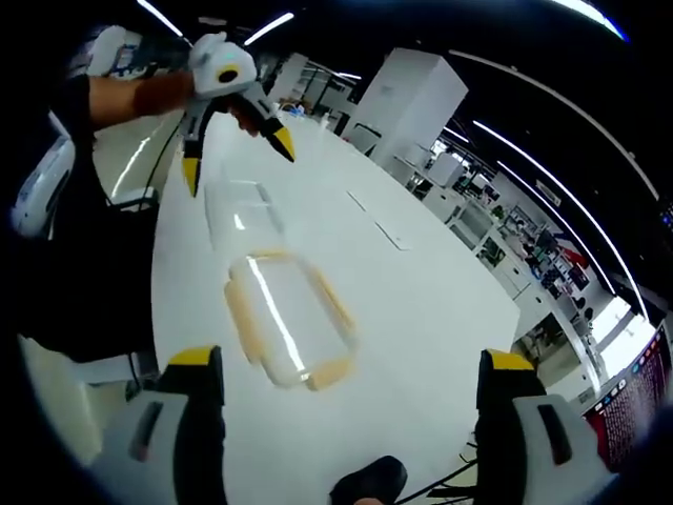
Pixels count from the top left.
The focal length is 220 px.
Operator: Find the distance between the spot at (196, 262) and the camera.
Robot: About 27.4 centimetres
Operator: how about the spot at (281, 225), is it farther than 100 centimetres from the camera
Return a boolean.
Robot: False
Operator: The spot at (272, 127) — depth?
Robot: About 24.4 centimetres
